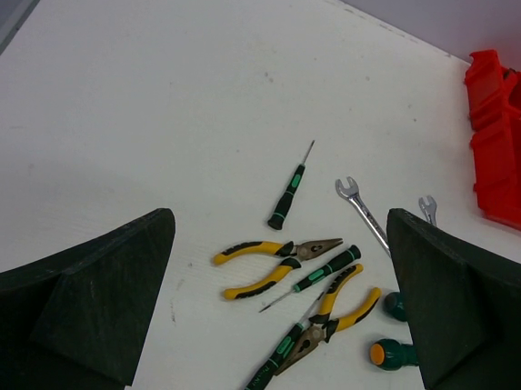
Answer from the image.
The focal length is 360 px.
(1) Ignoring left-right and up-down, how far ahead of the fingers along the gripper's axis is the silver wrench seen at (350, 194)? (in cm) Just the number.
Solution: 21.2
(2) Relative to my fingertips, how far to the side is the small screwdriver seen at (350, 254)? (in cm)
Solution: 7.8 right
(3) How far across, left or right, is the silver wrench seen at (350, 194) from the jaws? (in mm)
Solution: 86 right
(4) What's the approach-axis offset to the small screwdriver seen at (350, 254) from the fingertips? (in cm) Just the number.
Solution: 12.6
